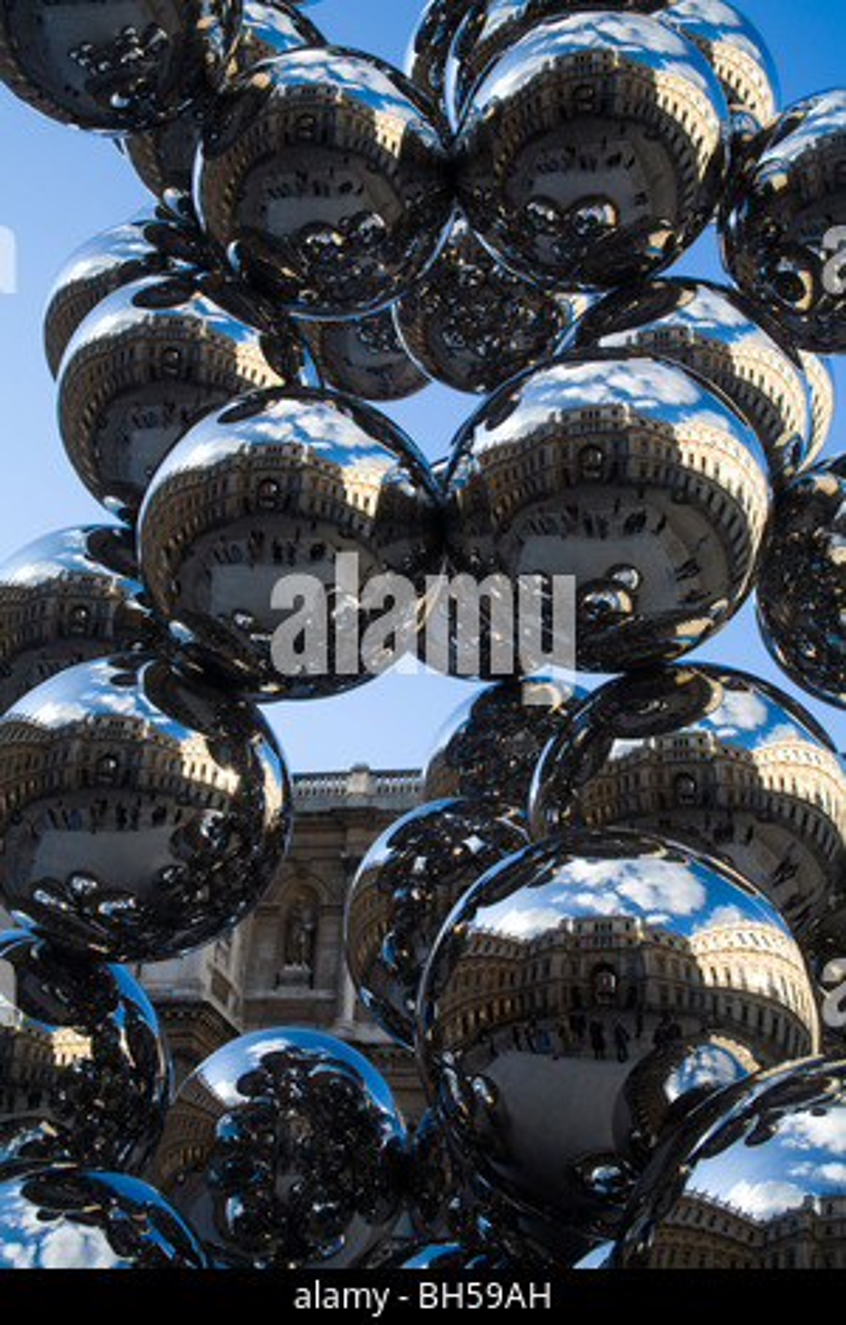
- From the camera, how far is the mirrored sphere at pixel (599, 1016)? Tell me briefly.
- Close to 4.59 metres.
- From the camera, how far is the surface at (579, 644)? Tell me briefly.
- Close to 5.43 metres.
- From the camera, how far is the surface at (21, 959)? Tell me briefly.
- Close to 5.80 metres.
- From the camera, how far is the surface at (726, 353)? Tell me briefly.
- Close to 6.02 metres.
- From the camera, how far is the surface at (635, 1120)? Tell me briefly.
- Close to 4.56 metres.
